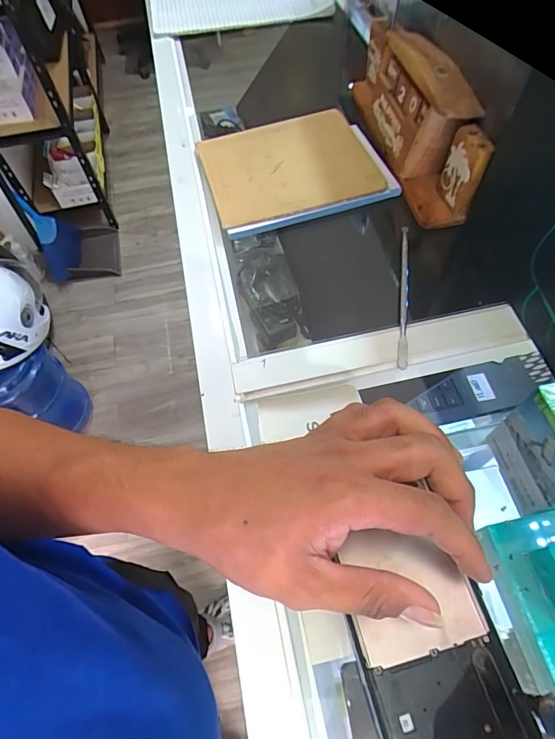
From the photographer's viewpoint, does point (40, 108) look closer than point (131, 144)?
Yes

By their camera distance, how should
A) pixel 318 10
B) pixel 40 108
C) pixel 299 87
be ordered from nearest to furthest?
1. pixel 318 10
2. pixel 299 87
3. pixel 40 108

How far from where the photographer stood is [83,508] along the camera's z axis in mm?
247

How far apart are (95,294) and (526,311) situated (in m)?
1.65

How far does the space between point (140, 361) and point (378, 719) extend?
140.3cm

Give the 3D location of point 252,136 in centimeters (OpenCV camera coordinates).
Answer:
(-2.6, -24.0, 44.0)

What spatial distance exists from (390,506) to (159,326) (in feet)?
4.80

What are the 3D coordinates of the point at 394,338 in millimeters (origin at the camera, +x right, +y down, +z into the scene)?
(86, -23, 314)

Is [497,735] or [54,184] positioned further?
[54,184]

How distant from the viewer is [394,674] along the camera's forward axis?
215mm

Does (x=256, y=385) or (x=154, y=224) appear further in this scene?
(x=154, y=224)

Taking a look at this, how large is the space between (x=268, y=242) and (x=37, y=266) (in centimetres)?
133.4

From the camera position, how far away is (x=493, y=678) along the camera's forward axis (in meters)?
0.21

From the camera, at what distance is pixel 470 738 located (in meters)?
0.20

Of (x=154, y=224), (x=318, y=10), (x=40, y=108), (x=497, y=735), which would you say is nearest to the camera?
(x=497, y=735)

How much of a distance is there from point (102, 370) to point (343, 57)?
46.65 inches

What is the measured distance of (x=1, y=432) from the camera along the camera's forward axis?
0.912 ft

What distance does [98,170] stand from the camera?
175.0 centimetres

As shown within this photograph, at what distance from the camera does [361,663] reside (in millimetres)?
219

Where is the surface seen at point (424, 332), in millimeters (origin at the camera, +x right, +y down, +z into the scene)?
(111, -28, 322)

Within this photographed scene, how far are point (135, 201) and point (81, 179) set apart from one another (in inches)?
12.90

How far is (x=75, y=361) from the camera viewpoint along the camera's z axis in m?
1.51

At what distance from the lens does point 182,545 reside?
0.22 m
